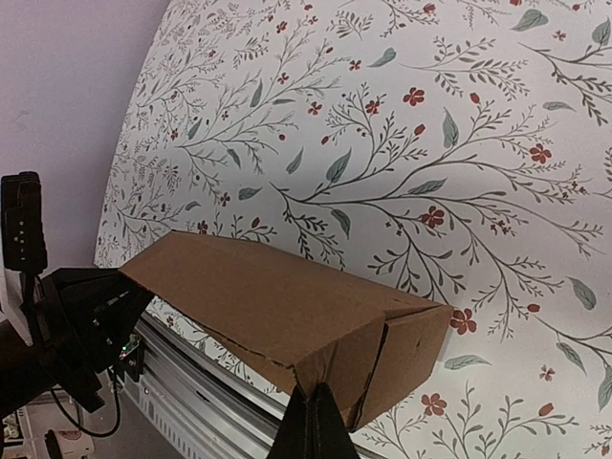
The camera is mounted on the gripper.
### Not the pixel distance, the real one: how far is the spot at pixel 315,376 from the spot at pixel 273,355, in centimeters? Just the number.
1.3

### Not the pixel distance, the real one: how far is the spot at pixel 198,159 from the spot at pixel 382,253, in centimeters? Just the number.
25.7

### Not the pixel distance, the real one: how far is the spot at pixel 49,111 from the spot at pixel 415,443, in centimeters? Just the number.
72.9

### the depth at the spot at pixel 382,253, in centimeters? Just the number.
23.2

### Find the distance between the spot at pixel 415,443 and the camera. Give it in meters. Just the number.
0.194

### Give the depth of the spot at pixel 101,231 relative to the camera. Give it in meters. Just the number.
0.539

